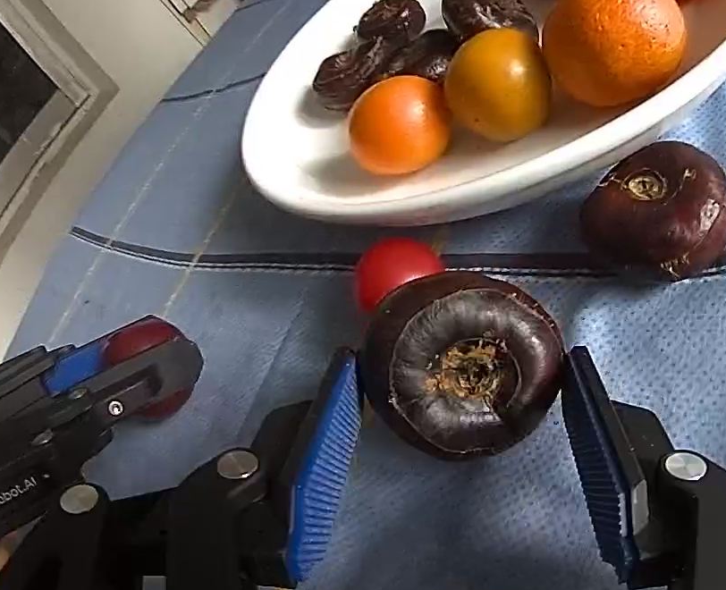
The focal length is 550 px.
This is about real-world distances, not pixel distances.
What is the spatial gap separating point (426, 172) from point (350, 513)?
11.9 centimetres

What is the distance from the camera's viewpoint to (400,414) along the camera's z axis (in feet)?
0.376

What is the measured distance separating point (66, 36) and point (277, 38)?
105.0cm

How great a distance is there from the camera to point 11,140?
1.166 metres

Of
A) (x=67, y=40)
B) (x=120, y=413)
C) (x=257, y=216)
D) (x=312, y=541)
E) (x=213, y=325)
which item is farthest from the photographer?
(x=67, y=40)

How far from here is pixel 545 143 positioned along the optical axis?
168mm

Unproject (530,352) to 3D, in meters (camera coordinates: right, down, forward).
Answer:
(0.035, 0.013, 0.112)

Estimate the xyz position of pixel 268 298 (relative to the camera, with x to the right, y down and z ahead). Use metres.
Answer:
(-0.040, 0.002, 0.233)

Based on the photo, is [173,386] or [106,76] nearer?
[173,386]

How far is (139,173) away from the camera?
0.449m

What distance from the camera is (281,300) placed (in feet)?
0.742

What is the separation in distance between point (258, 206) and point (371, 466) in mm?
170

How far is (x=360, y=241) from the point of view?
216mm

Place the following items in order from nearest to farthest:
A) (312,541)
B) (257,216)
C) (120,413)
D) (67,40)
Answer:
(312,541) < (120,413) < (257,216) < (67,40)

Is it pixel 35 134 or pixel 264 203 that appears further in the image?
pixel 35 134

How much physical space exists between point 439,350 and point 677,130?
10.9 centimetres

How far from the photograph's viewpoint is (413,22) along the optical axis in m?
0.255

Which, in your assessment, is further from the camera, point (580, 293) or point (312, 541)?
point (580, 293)

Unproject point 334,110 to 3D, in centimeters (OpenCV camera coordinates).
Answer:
(-1.5, -8.8, 25.4)

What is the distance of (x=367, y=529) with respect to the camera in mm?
145

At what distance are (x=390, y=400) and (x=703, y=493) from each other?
0.066 m

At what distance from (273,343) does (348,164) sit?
0.082 metres

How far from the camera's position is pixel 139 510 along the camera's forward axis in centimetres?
7.9
